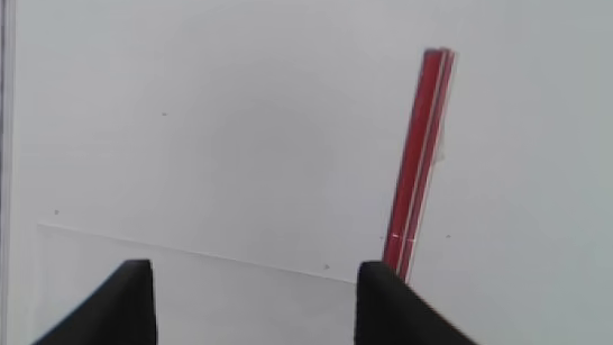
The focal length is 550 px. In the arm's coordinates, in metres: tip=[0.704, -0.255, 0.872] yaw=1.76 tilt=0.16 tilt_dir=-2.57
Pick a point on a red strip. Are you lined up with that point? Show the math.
Red strip: pixel (435, 79)
Going straight down, the gripper lands at: (269, 180)
Error right in the picture ≈ 0.062 m
Error up in the picture ≈ 0.040 m
Picture right, in the arm's axes = (cos(yaw), sin(yaw)) = (cos(1.76), sin(1.76)) = (-0.188, 0.982)
Picture up, in the arm's axes = (-sin(yaw), cos(yaw)) = (-0.982, -0.188)
Move = error right · picture right + error up · picture up = 0.062 · (-0.188, 0.982) + 0.040 · (-0.982, -0.188) = (-0.051, 0.053) m
New position = tip + move = (0.704, -0.255) + (-0.051, 0.053) = (0.653, -0.202) m
Distance to move = √((-0.051)² + 0.053²) = 0.074 m
Lined up (within 0.02 m)? 0.074 ≥ 0.02, so no
